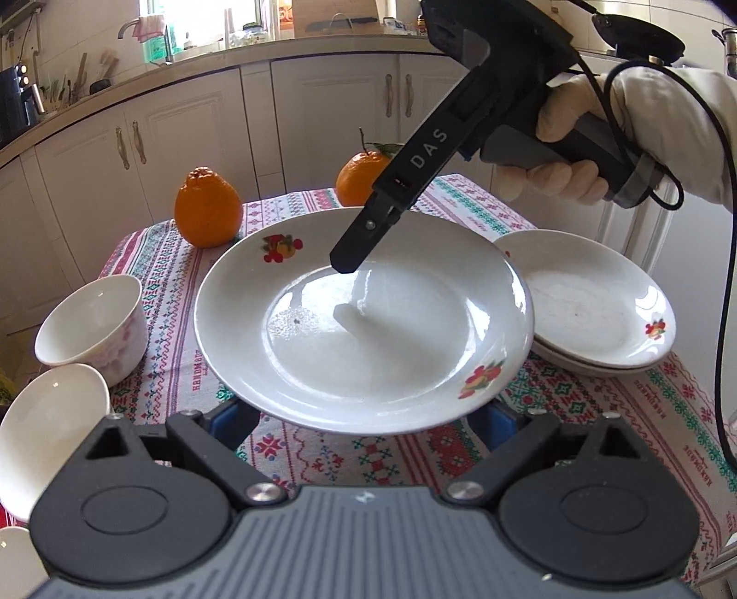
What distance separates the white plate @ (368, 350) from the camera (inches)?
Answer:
6.9 inches
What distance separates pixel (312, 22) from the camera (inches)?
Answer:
39.2 inches
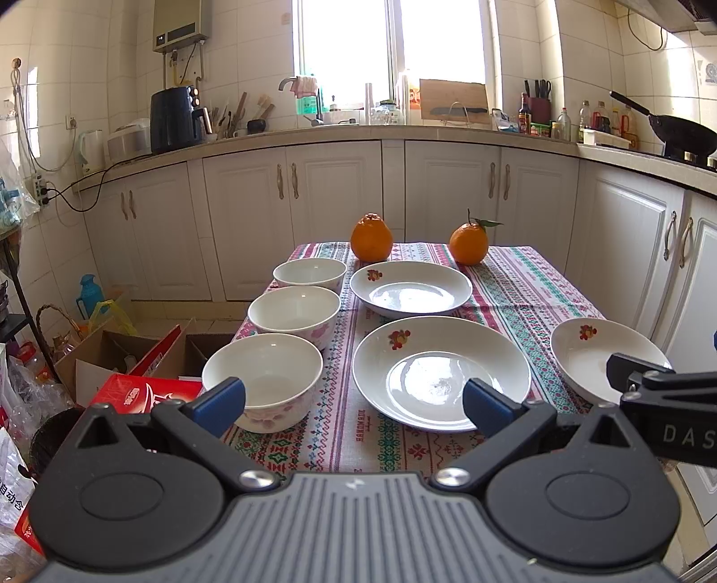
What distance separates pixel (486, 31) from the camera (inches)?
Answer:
50.7 inches
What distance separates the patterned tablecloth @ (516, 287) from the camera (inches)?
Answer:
21.4 inches
